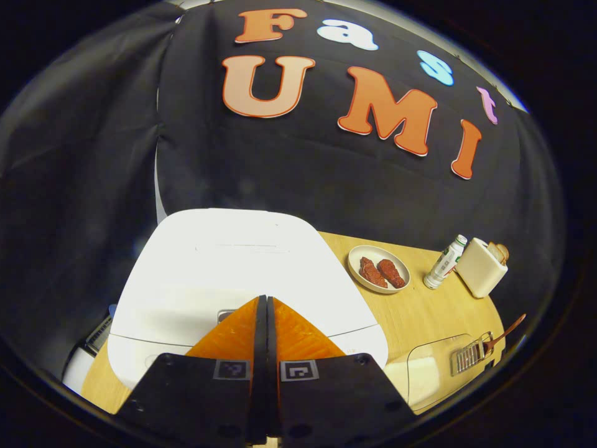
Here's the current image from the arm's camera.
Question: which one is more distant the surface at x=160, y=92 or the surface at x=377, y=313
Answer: The surface at x=160, y=92.

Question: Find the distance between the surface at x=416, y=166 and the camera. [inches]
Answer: 24.1 inches.

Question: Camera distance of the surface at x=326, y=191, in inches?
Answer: 27.0 inches.

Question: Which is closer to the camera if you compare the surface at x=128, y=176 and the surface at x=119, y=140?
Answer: The surface at x=119, y=140.

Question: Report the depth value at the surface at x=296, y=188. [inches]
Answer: 27.0 inches.

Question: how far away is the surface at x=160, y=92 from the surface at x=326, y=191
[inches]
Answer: 32.8 inches.

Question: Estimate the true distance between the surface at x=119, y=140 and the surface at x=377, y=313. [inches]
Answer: 38.5 inches.

